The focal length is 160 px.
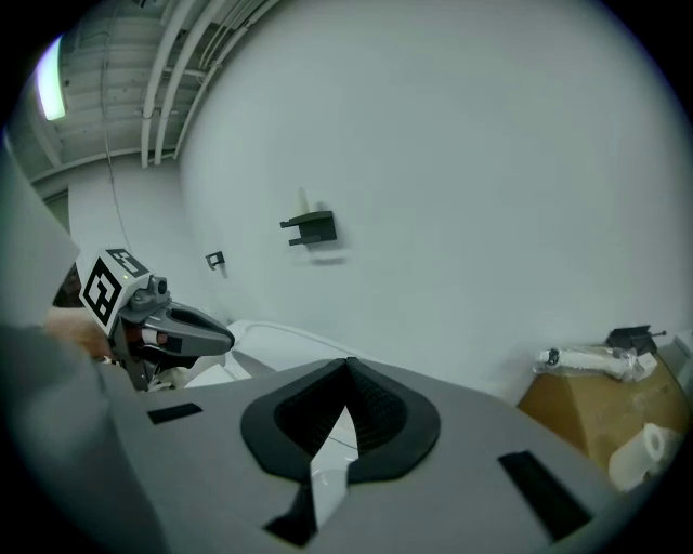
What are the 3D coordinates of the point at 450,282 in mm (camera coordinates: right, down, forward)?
(289, 9, 416)

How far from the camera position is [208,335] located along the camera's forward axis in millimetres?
148

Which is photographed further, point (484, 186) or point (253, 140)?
point (253, 140)

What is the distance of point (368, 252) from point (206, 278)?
2116 mm

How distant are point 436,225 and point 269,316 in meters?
1.064

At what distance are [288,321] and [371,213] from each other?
2.479 feet

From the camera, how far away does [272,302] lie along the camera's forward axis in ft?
3.057

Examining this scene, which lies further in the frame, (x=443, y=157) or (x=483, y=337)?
(x=483, y=337)

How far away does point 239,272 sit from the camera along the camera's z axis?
1.036 metres

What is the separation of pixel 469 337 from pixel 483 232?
31.9 centimetres

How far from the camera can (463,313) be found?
42.2 cm

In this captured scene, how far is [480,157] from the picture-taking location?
270 millimetres

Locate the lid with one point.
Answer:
(271, 342)

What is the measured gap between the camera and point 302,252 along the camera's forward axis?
0.656 metres

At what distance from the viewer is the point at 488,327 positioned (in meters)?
0.392

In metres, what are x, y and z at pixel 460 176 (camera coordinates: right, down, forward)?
(0.273, -0.249, 0.313)

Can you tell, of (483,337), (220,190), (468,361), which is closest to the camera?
(483,337)

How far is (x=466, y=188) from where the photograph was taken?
31.7cm
